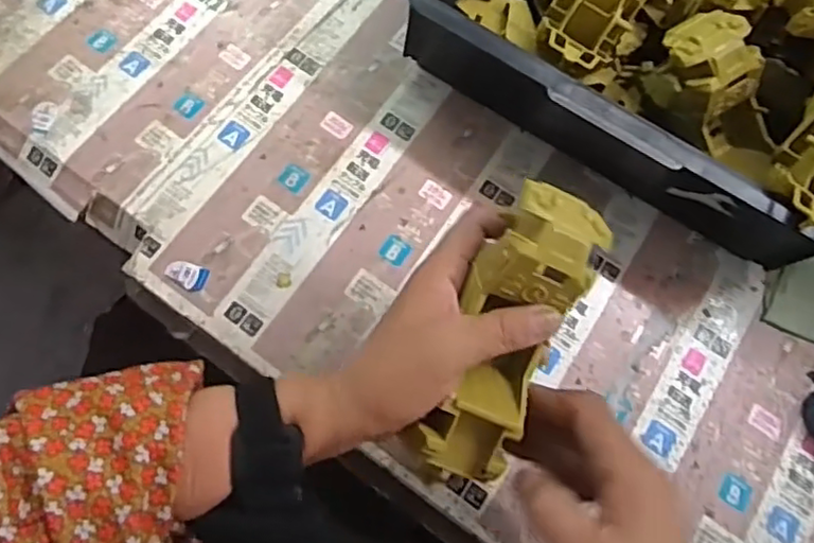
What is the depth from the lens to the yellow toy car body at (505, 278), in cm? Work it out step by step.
Opposite edges: (569, 193), (439, 474)
Real size across the view ~ 16.9 cm
Apparent size = sqrt((569 - 439)**2 + (474 - 193)**2) = 310 px
Focal length ~ 690 px
Distance = focal length * real size / apparent size = 690 * 16.9 / 310 = 37.6 cm
